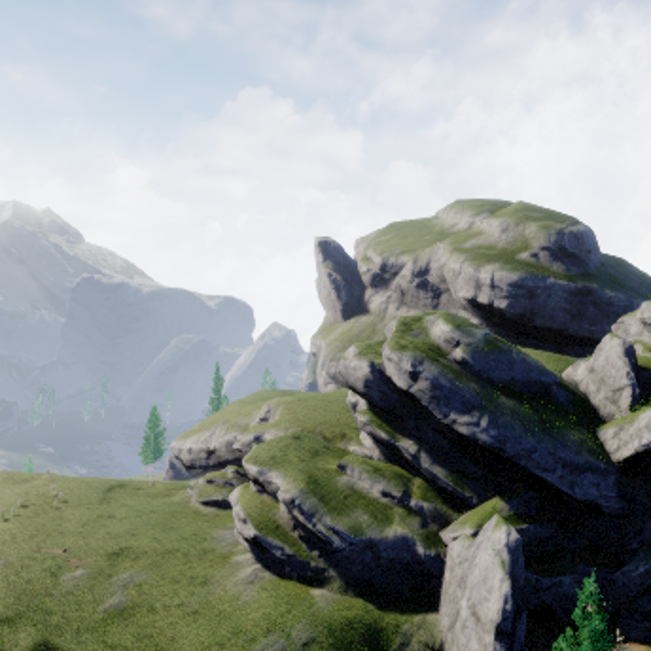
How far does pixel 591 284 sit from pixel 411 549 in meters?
35.2

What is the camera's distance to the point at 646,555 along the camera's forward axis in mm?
30915

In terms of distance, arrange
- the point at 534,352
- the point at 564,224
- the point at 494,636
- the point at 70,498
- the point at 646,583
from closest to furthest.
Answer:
1. the point at 494,636
2. the point at 646,583
3. the point at 70,498
4. the point at 534,352
5. the point at 564,224

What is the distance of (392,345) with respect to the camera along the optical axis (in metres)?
38.8

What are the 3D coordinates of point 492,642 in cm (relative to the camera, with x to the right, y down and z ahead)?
(680, 1293, 2628)

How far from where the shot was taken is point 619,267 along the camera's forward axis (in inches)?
2638

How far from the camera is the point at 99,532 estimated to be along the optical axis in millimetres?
40434

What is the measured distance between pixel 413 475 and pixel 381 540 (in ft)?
16.9

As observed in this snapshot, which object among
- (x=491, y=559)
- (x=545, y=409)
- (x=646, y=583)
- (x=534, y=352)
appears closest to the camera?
(x=491, y=559)

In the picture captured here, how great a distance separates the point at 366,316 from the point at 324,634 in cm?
4503

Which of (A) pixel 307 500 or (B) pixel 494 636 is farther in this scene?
(A) pixel 307 500

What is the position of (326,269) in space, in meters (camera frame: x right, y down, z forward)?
(-0.03, -7.37, 77.78)

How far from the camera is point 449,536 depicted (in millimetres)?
33831

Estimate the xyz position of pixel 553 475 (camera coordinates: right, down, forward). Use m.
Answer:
(11.66, 7.64, 32.49)

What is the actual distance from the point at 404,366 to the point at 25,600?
959 inches

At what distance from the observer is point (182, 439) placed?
2415 inches

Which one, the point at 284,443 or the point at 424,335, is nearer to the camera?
the point at 424,335

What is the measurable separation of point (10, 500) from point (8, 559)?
1094 centimetres

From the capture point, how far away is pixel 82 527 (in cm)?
4123

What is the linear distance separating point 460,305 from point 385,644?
1555 inches

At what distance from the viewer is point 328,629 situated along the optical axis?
103 ft

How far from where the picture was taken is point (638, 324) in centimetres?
4231

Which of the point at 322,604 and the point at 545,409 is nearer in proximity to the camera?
the point at 322,604
